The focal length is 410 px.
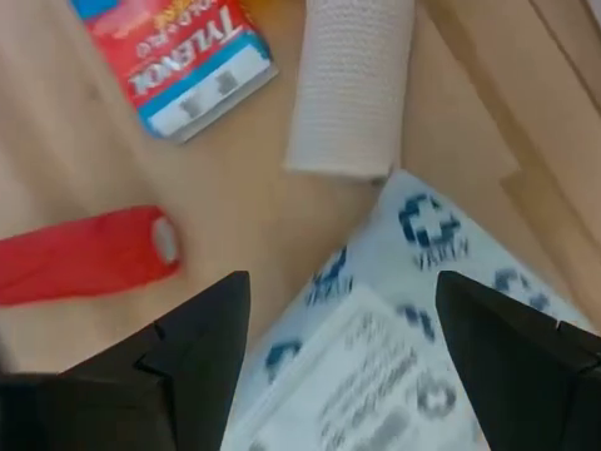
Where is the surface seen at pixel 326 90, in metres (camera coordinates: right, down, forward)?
(0.012, -0.062, 0.187)

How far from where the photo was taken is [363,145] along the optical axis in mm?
183

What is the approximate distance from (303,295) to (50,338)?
177 millimetres

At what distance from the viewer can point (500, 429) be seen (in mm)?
77

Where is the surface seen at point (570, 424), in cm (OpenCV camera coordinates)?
(4.1, 3.0, 5.9)

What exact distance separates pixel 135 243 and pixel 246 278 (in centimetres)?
12.6

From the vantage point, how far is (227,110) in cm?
22.5

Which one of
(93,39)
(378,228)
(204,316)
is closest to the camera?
(204,316)

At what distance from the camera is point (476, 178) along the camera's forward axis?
0.202 metres

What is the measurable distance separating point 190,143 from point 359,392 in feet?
0.512

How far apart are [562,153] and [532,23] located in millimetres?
65

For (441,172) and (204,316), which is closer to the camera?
(204,316)

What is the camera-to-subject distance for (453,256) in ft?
0.519

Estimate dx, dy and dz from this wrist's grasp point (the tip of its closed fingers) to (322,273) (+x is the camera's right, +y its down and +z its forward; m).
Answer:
(-0.005, 0.002, 0.071)

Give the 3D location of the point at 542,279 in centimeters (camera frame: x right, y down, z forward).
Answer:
(12.0, 2.7, 19.7)

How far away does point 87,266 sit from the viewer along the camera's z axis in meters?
0.210

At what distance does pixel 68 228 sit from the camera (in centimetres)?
21.1

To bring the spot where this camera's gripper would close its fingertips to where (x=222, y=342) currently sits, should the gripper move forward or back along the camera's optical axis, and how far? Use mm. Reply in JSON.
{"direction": "back", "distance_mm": 28}

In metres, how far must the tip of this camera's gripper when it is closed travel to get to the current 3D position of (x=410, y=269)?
0.060

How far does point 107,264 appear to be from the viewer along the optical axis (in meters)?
0.209

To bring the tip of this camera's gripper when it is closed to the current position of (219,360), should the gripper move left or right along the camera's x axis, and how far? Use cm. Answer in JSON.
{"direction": "left", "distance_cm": 3.0}

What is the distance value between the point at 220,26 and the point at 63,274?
149 mm

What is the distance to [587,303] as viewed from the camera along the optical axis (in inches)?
7.65

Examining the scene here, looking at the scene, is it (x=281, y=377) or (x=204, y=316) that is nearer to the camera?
(x=204, y=316)

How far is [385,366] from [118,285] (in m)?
0.140

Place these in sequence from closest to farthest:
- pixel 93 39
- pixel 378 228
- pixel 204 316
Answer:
pixel 204 316
pixel 378 228
pixel 93 39
